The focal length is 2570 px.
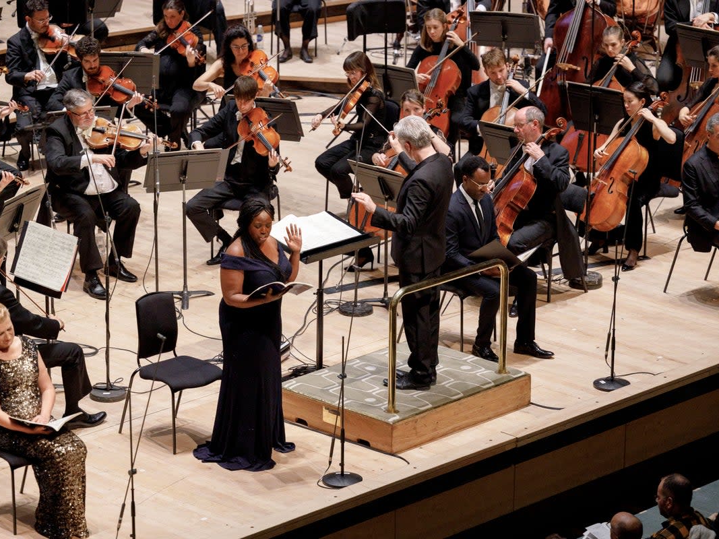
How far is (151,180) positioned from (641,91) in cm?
358

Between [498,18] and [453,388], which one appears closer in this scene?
[453,388]

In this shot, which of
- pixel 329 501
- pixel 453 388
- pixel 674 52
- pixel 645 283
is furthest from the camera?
pixel 674 52

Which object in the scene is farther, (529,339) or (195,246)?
(195,246)

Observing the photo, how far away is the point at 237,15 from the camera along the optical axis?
25.5 meters

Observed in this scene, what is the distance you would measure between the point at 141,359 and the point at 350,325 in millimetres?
1152

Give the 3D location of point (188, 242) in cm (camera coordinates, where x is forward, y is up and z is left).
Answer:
(1735, 18, 115)

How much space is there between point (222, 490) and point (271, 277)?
94 cm

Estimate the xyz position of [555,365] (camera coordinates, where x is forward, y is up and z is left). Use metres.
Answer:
(13.76, -0.51, -1.05)

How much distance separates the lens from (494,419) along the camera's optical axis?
41.4 feet

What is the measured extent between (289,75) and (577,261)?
9.03 m

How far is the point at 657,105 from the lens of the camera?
15737mm

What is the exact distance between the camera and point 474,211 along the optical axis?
1335cm

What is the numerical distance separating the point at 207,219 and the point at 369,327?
1820 mm

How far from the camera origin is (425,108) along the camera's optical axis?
17.7 metres

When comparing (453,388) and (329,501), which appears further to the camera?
(453,388)

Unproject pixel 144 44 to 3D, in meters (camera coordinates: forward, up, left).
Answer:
(18.90, 1.66, 1.58)

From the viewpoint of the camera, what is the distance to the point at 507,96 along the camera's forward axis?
17.1m

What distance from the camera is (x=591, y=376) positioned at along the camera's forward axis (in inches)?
529

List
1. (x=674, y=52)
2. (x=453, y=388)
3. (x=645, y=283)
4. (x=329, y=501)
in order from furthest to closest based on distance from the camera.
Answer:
1. (x=674, y=52)
2. (x=645, y=283)
3. (x=453, y=388)
4. (x=329, y=501)

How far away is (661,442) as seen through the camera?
13230 millimetres

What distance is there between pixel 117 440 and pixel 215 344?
2.21m

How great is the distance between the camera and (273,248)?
11400 mm
